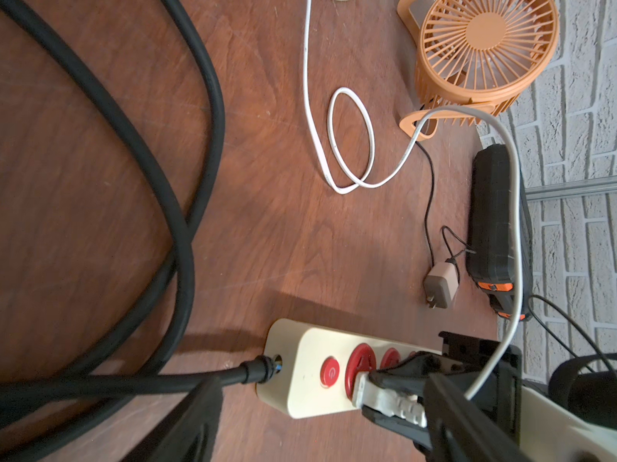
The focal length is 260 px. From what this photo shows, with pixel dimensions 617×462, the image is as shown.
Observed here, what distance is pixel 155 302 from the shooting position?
0.11 metres

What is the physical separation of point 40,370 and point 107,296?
0.03 m

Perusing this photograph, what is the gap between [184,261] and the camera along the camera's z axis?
11.4 cm

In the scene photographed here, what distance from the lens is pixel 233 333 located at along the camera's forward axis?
142mm

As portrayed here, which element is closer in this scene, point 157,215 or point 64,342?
point 64,342

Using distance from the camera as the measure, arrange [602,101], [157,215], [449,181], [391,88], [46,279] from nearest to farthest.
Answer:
[46,279]
[157,215]
[391,88]
[449,181]
[602,101]

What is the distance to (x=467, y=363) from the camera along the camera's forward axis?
0.20 metres

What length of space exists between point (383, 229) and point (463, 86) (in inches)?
6.55

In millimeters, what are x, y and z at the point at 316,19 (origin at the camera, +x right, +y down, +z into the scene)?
(7, -151, 200)

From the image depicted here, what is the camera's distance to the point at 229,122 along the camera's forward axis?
0.14 m

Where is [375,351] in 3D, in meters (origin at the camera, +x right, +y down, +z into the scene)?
(0.049, 0.083, 0.186)

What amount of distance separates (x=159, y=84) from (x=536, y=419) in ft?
0.94

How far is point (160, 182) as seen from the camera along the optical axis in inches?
4.36

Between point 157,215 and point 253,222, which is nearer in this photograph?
point 157,215

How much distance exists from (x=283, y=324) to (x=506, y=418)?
17.3cm

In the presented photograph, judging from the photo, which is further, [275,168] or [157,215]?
[275,168]

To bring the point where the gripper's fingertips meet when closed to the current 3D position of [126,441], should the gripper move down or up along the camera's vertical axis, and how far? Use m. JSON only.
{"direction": "down", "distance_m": 0.028}

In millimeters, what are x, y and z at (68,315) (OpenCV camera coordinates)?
(-85, 28, 98)

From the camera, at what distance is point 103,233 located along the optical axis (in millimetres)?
105

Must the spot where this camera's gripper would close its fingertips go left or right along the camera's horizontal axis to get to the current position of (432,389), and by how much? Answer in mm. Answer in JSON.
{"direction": "right", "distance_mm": 37}

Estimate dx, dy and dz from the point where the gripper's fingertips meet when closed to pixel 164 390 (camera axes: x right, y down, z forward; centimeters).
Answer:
(-6.3, 0.7, 1.1)

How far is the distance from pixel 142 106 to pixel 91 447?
5.01 inches

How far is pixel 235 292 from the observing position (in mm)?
143

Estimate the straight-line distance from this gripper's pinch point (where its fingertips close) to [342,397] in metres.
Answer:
0.08

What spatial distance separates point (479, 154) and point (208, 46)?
1.853 ft

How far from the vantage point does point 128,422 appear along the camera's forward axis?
10.9 cm

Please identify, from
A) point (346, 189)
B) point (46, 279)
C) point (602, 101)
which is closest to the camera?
point (46, 279)
